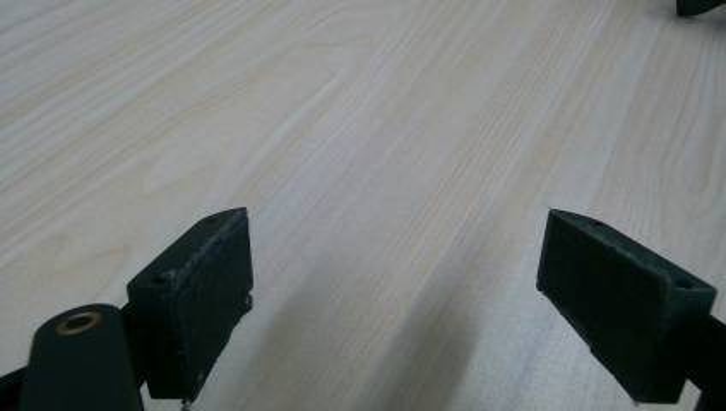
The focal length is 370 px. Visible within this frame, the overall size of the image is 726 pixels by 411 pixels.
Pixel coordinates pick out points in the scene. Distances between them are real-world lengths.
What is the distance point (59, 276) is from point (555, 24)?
0.255 m

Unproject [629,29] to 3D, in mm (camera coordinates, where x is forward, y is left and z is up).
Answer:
(207, -149, 99)

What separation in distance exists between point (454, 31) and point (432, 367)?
16.6 centimetres

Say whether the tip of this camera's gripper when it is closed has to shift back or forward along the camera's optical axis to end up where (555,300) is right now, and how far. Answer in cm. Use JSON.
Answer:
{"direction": "back", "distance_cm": 2.5}

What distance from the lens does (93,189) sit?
139mm

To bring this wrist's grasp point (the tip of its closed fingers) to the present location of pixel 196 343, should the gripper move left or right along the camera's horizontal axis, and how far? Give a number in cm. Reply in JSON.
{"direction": "left", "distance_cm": 4.0}

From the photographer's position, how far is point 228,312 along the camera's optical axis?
81 mm

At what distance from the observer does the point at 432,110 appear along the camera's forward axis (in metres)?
0.168

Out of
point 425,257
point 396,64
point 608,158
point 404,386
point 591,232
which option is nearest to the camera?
point 591,232

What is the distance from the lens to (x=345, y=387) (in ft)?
0.369

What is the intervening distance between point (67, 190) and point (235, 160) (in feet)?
0.202

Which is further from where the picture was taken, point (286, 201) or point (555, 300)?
point (286, 201)

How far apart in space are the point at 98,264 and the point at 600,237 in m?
0.148

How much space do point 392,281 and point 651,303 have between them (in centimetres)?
7.6

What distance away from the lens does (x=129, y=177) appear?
0.142 meters

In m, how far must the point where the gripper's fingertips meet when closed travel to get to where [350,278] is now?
0.027

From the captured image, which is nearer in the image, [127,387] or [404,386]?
[127,387]

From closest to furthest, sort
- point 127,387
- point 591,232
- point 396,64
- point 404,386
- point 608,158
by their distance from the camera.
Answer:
point 127,387
point 591,232
point 404,386
point 608,158
point 396,64

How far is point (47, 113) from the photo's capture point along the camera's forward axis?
154mm

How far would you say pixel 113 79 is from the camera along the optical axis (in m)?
0.165

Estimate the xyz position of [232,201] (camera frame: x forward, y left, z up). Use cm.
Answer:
(14.0, 4.9, 0.2)

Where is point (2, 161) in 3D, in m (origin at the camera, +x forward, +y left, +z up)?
(0.142, 0.138, 0.017)

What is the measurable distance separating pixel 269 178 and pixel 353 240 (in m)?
0.042

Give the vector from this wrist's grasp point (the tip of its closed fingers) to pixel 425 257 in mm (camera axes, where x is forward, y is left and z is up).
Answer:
(21, -13, -11)

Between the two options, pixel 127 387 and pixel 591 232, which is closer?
pixel 127 387

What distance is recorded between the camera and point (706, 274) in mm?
137

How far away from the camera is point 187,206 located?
0.138 metres
